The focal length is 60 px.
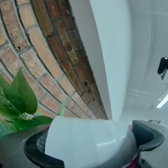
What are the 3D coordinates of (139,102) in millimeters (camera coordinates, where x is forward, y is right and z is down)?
(2306, 2745, 918)

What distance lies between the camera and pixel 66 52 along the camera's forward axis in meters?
0.312

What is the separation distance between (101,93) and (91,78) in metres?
0.169

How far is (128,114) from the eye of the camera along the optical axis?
2.641 metres

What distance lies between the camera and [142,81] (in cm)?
163.8

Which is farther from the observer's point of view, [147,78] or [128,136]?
[147,78]

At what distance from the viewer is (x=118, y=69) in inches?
20.95

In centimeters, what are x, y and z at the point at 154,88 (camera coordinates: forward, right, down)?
(143.0, 252.7, 10.0)

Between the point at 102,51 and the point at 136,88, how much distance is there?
8.557 ft

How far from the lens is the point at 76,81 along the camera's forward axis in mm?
394

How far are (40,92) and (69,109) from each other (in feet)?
0.663

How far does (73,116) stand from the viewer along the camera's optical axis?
418mm

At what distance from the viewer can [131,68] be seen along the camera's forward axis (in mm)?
1673

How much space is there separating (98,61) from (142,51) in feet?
6.039

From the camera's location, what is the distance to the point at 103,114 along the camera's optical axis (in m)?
0.902

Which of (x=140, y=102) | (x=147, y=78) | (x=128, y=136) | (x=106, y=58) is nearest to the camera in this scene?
(x=128, y=136)

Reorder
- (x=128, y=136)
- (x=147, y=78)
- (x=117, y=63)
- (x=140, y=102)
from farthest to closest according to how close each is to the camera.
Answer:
1. (x=140, y=102)
2. (x=147, y=78)
3. (x=117, y=63)
4. (x=128, y=136)

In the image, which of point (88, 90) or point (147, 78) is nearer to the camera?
point (88, 90)

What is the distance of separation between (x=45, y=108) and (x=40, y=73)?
15.9 centimetres

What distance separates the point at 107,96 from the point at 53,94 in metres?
0.401

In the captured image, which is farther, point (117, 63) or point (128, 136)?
point (117, 63)

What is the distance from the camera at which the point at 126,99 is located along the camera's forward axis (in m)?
2.667

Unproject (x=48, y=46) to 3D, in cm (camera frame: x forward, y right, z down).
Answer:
(24.4, -15.3, -16.0)
